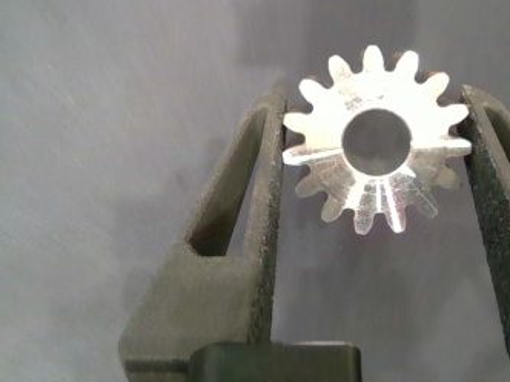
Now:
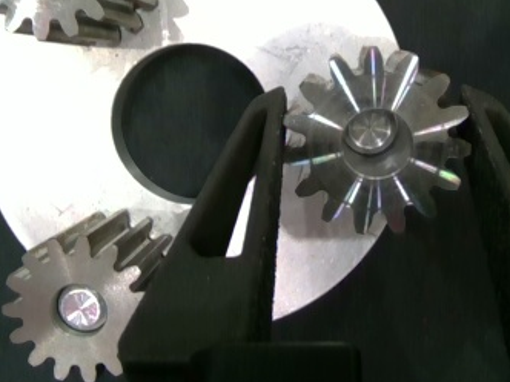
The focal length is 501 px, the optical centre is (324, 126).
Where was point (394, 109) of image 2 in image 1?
moved
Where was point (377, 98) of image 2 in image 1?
moved
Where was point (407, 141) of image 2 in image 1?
moved
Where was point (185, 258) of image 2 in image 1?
on the gripper
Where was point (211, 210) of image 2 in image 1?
on the gripper
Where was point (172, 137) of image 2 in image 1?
out of view
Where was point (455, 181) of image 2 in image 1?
on the gripper
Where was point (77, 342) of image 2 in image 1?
out of view
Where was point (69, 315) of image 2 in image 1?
out of view
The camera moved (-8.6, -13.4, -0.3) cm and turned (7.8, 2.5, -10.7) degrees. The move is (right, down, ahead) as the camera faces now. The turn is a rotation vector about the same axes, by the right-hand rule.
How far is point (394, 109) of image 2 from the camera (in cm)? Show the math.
Match in image 1: it moved, so can't triangulate
Depth by eye ≈ 10.9 cm
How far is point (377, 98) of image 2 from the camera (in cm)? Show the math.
Match in image 1: it moved, so can't triangulate
Depth by eye ≈ 11.0 cm
